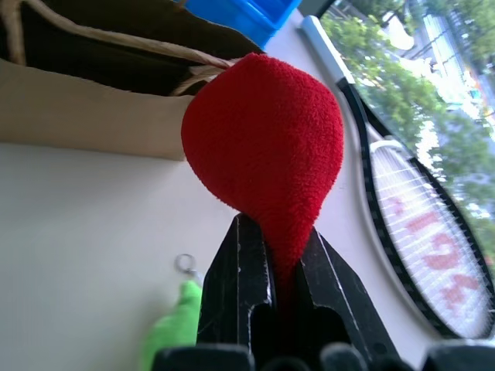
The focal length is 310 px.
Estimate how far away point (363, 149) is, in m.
0.47
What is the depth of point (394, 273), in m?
0.38
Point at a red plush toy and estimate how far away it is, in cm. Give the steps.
Pixel: (264, 131)
Edge pixels: (229, 204), (342, 132)
Apparent size = sqrt((342 - 229)^2 + (204 - 132)^2) = 134 px
Actual size: about 3.6 cm
Depth = focal length * actual size / apparent size = 310 * 3.6 / 134 = 8.3 cm
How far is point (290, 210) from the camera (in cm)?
7.1
